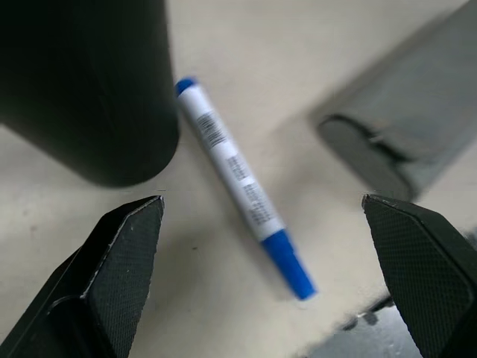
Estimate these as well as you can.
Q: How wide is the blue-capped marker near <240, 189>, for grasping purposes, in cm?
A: 1.5 centimetres
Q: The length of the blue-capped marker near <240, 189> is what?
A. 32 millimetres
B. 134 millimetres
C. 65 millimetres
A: B.
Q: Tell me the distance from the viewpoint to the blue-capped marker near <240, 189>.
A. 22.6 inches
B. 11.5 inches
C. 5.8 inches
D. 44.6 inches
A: C.
